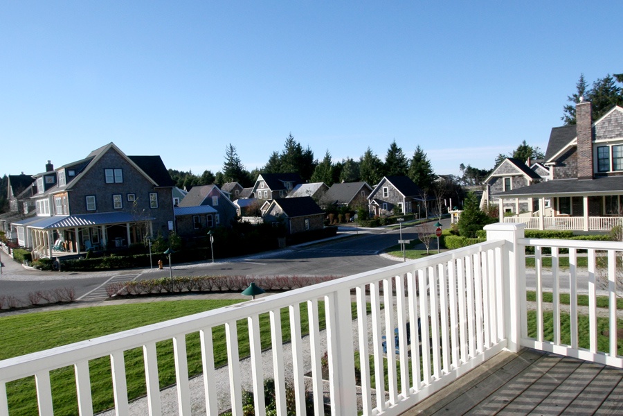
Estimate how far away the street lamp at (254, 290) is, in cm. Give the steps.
Edges: (254, 282), (242, 295)
Real size ≈ 22.3 cm
Size in pixels = √((254 − 242)² + (295 − 282)²) = 18 px
Focal length ≈ 440 px
Distance = focal length × real size ÷ size in pixels = 440 × 22.3 ÷ 18 = 545.1 cm
